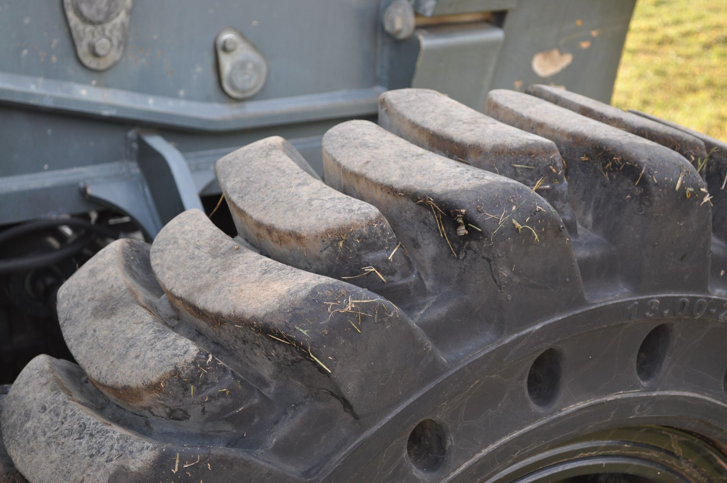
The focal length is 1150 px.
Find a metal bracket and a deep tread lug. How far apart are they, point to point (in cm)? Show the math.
Metal bracket: at (151, 186), depth ≈ 146.8 cm
Deep tread lug: at (289, 317), depth ≈ 102.6 cm
Gap in the image plane ≈ 24.7 cm
Depth gap = 146.8 − 102.6 = 44.2 cm
Distance = √(gap in the image plane² + depth gap²) = √(24.7² + 44.2²) = 50.6 cm
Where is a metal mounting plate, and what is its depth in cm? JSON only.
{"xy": [239, 64], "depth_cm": 143.9}
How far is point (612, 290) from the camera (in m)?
1.18
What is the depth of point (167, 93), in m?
1.43
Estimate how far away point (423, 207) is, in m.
1.10
